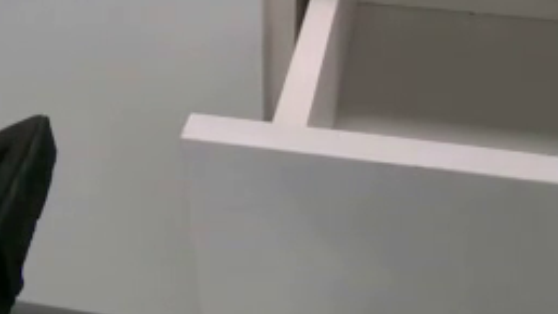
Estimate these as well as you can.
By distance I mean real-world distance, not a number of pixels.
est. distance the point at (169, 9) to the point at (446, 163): 0.26 m
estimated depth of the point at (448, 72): 0.62 m
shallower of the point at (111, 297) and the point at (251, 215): The point at (251, 215)
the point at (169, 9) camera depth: 0.48 m
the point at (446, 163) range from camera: 0.29 m
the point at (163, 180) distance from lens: 0.57 m
